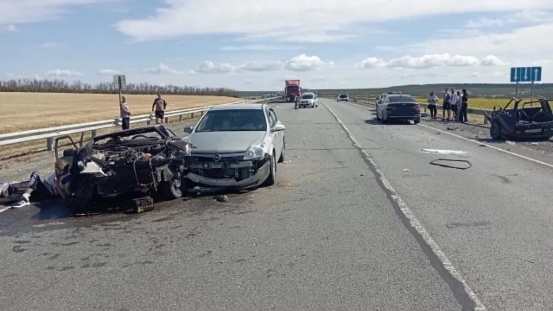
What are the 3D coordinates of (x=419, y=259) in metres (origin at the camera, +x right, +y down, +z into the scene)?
(1.49, 1.08, 6.14)

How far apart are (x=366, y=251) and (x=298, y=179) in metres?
5.38

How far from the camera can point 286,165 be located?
13.9 metres

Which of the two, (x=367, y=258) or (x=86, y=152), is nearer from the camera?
(x=367, y=258)

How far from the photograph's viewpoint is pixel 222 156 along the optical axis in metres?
9.99

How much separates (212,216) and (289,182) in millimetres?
3099

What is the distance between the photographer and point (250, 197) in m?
9.91

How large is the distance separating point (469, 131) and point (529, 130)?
5.27 meters

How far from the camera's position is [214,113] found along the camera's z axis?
12391mm

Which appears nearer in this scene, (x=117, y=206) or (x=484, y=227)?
(x=484, y=227)

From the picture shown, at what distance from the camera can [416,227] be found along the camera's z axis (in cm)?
759

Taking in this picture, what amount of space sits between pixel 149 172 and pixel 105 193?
0.73 metres

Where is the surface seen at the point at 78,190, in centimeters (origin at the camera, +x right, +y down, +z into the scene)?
(-301, 53, 897)

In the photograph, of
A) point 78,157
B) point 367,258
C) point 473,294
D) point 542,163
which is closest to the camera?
point 473,294

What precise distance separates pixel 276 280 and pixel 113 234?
2919mm

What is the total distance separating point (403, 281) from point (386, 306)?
26.6 inches

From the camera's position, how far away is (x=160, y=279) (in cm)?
561

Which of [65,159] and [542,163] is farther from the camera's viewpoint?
[542,163]

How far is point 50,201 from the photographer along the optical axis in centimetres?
1003

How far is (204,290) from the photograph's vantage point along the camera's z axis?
526 centimetres

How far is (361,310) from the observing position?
472 centimetres

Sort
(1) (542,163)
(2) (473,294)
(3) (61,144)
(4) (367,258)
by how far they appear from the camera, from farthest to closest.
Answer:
(3) (61,144), (1) (542,163), (4) (367,258), (2) (473,294)

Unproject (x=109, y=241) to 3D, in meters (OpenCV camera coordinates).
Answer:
(-2.04, 1.05, 7.23)
